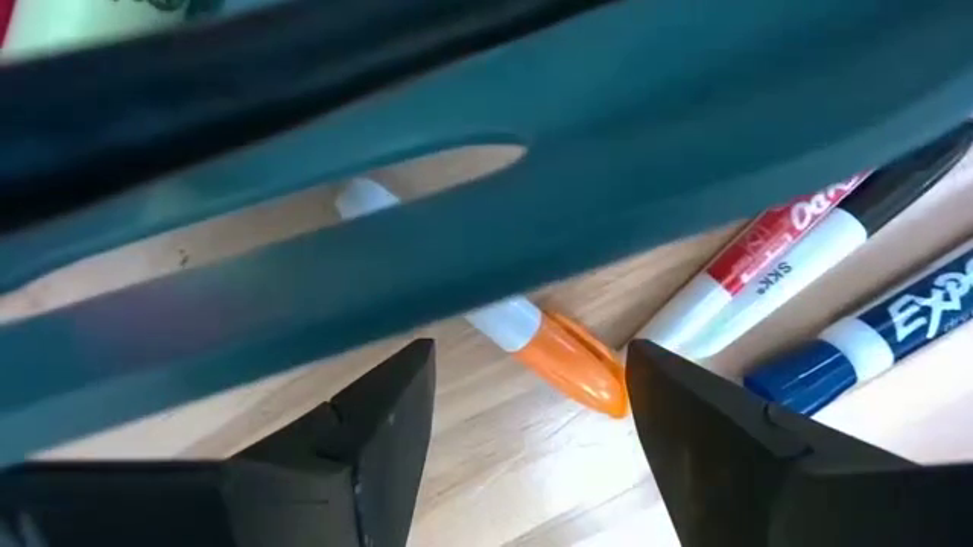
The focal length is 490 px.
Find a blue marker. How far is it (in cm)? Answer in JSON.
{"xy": [867, 342], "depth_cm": 13.0}
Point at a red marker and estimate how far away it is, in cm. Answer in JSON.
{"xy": [747, 256], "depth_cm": 11.7}
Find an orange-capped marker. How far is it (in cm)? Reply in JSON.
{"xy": [570, 357], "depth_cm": 11.8}
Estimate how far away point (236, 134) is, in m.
0.091
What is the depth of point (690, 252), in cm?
12.4
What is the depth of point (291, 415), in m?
0.116
